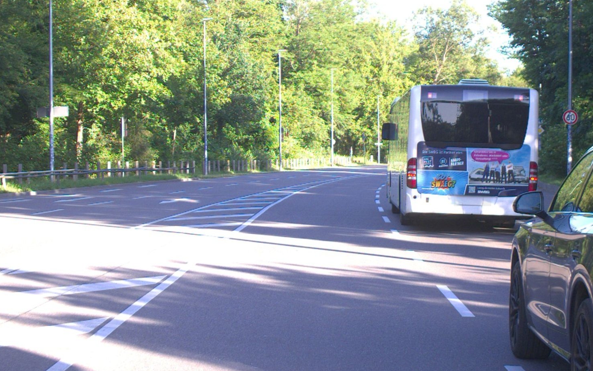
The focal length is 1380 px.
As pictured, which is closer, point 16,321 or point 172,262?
point 16,321

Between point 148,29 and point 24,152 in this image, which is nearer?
point 24,152

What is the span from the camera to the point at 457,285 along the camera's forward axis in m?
16.9

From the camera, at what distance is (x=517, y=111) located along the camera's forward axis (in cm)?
2599

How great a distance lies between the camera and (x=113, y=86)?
2744 inches

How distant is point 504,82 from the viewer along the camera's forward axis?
87.1 feet

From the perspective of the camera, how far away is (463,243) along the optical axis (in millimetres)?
24862

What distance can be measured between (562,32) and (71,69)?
26.6 metres

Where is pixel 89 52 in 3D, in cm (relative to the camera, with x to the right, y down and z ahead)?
(-1000, -641, 6677)

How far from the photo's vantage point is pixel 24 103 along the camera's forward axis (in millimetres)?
59158

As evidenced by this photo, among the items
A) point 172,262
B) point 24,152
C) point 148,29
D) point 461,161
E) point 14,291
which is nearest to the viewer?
point 14,291

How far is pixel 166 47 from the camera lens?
67.2 m

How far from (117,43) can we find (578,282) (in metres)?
57.9

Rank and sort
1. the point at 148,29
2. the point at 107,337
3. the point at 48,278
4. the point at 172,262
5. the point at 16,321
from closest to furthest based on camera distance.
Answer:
the point at 107,337
the point at 16,321
the point at 48,278
the point at 172,262
the point at 148,29

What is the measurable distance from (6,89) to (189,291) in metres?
42.9

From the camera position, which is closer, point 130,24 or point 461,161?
point 461,161

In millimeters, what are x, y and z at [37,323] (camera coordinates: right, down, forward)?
(-2288, 1214, 12221)

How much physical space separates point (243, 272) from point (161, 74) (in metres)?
50.6

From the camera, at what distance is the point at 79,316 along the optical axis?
12.9m

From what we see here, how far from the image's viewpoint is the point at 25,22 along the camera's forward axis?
56.3 m

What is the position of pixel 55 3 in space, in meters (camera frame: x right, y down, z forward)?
(-11.71, -8.79, 66.77)

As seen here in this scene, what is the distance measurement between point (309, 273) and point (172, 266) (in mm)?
1866

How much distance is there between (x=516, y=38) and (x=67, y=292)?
222ft
